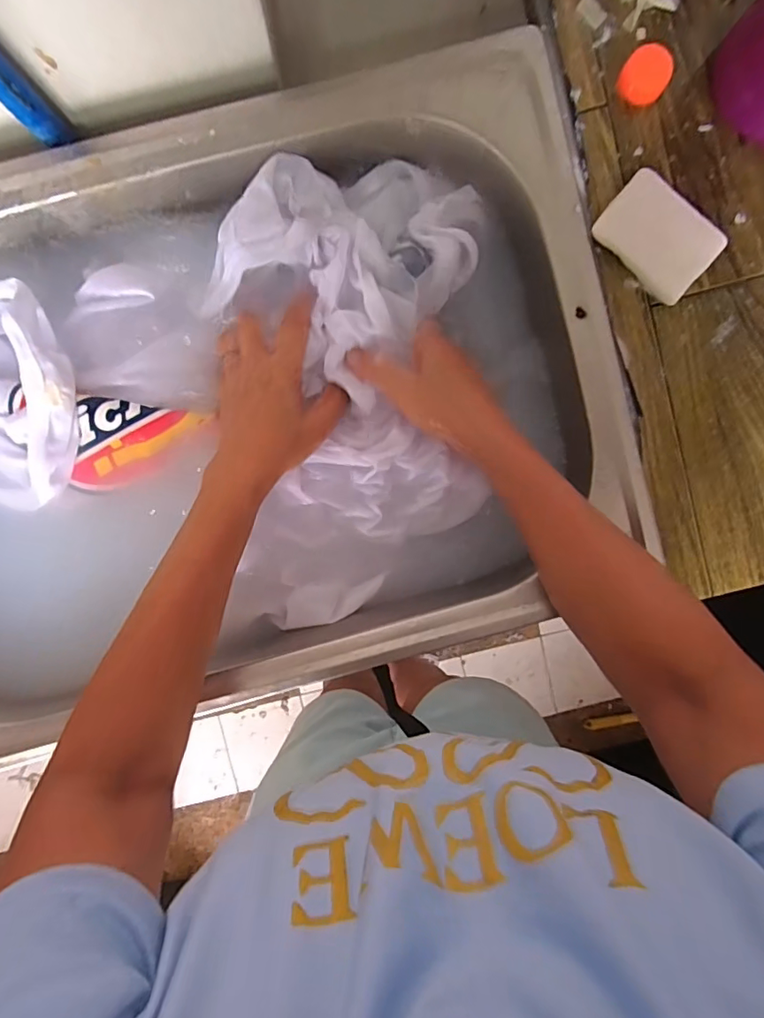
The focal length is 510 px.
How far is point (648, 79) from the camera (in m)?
0.336
